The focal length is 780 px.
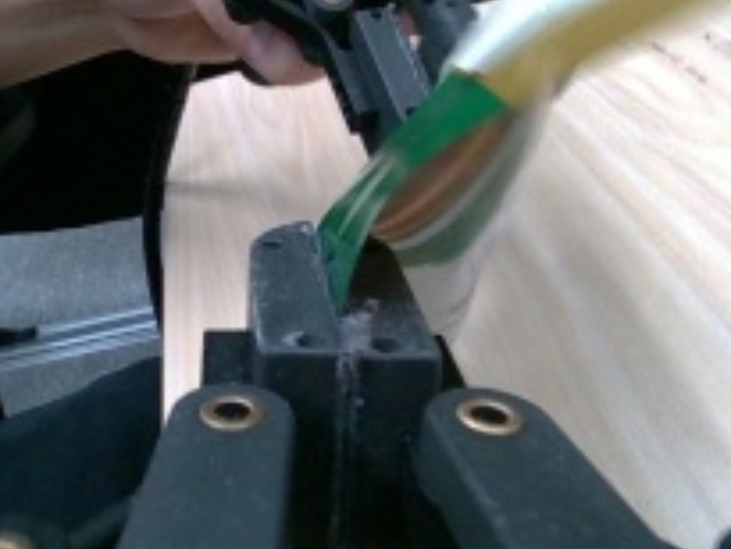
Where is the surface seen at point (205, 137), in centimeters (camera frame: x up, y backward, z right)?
(7.7, -42.3, -9.0)

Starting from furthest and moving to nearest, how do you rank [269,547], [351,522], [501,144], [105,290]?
[105,290], [501,144], [351,522], [269,547]

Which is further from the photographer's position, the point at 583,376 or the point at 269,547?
the point at 583,376

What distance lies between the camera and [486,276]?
0.30m

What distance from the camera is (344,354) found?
8.2cm

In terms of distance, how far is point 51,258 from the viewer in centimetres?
146.1

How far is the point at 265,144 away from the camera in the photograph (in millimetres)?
405

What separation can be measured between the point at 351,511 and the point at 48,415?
0.28 meters

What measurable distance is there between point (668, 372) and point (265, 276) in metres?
0.19

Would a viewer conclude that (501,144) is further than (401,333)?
Yes

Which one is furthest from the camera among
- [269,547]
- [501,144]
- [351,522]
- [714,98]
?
[714,98]

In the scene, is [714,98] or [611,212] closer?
[611,212]

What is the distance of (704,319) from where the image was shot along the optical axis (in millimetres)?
272

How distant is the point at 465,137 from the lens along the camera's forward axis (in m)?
0.12

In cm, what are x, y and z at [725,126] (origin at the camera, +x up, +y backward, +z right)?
(6.3, -35.0, 14.9)

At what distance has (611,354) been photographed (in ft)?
0.87

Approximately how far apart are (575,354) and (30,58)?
252mm

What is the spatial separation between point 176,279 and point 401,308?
0.25 metres

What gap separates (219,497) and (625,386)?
214 millimetres

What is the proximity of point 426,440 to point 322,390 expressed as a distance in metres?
0.01

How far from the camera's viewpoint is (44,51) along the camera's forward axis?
31.6cm

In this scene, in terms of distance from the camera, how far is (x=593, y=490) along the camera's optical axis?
0.07 metres

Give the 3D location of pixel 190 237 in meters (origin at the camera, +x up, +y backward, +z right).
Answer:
(0.017, -0.351, -0.081)
